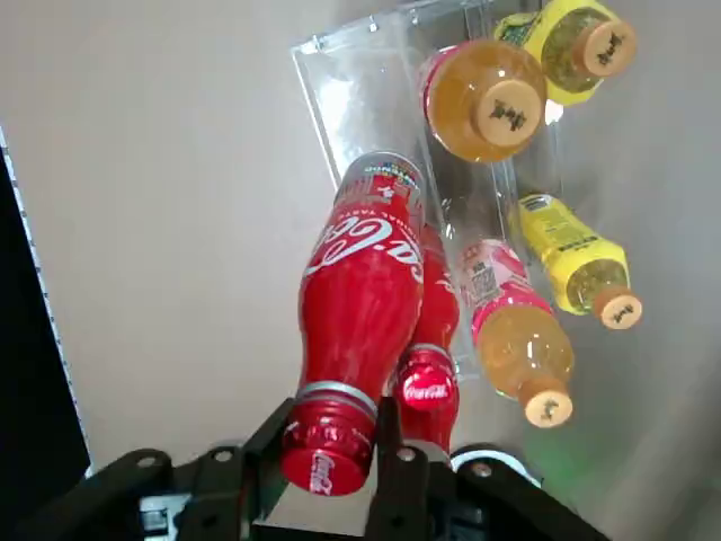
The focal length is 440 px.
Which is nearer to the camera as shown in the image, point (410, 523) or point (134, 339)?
point (410, 523)

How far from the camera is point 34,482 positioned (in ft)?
2.31

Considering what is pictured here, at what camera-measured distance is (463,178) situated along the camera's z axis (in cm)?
50.4

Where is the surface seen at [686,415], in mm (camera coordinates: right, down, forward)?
(475, 203, 635)

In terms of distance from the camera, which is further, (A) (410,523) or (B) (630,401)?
(B) (630,401)

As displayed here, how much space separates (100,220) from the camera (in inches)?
21.95

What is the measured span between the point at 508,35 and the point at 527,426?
0.54 meters

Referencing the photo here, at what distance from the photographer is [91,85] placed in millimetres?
485

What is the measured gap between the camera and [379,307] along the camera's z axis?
0.509 ft

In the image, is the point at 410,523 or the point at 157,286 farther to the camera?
the point at 157,286

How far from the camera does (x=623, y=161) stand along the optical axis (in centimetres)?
48.5

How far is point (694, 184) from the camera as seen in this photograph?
491 mm

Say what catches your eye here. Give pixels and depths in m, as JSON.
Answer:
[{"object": "red cola bottle", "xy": [361, 282], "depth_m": 0.159}]

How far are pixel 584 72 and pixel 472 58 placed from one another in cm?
8.7

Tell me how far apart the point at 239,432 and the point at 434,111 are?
2.055 feet

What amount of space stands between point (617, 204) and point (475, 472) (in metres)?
0.51

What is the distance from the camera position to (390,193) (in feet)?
0.69

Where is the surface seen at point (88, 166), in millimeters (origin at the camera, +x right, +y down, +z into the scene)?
(-333, -135, 527)
